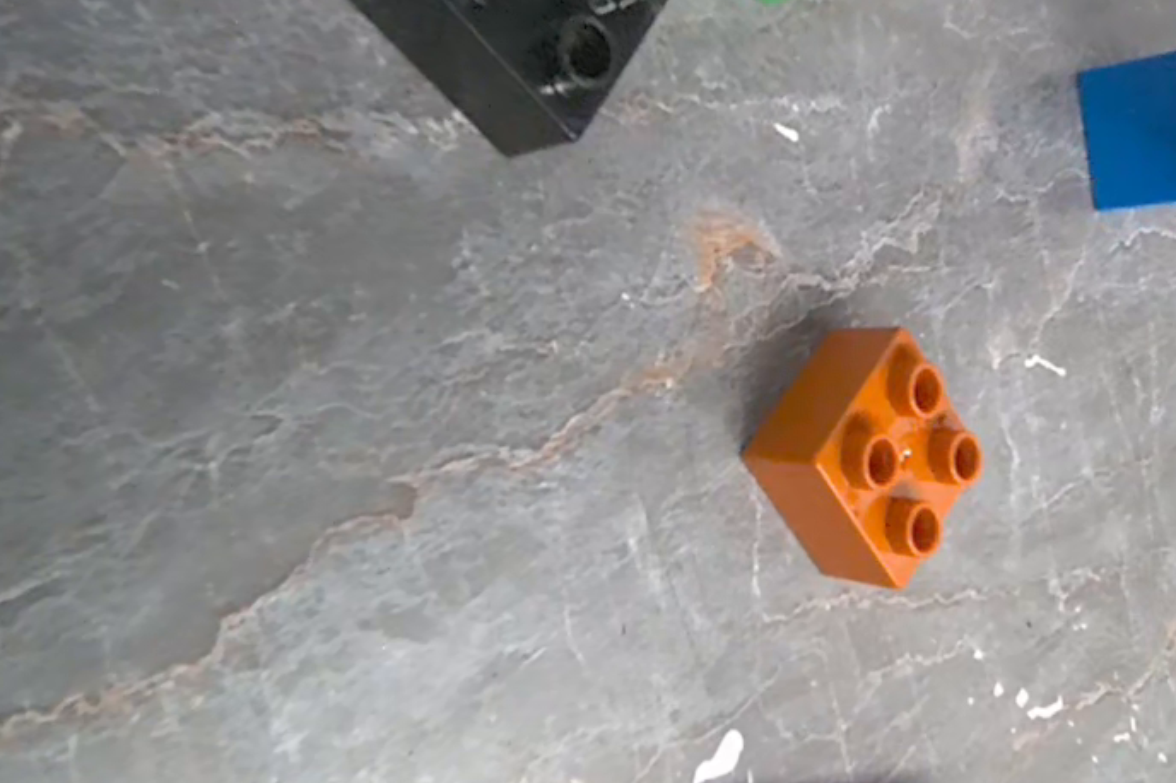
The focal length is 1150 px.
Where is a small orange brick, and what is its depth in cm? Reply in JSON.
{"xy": [867, 460], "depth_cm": 19.0}
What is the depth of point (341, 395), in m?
0.155
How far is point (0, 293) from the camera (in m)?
0.129
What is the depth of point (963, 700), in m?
0.244
